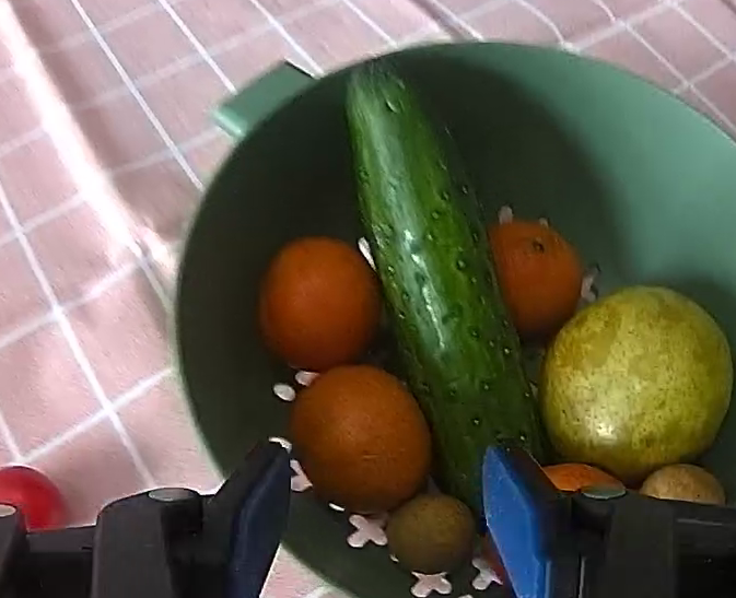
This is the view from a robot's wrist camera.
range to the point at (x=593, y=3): 399mm
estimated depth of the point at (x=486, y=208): 314mm
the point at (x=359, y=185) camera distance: 253mm
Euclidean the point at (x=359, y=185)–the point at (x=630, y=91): 100mm
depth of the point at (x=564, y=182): 300mm
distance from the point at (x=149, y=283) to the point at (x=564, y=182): 162mm
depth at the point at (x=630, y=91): 265mm
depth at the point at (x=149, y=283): 302mm
